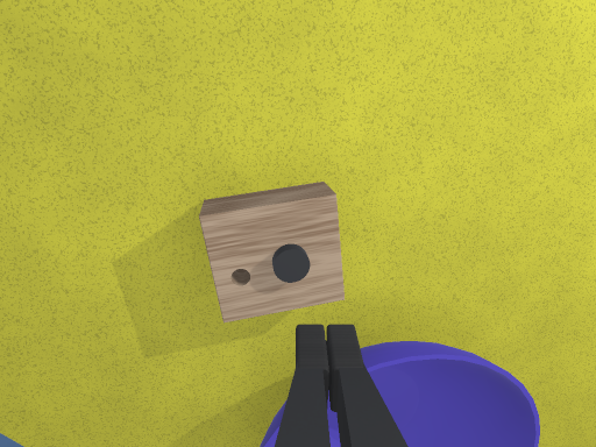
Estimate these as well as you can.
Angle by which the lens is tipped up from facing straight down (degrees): 22
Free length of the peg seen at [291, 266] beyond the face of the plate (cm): 0.7
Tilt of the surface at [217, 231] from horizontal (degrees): 0
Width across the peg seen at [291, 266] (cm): 1.9
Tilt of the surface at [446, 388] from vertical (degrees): 56
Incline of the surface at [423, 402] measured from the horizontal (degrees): 9
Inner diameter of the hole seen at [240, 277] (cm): 1.0
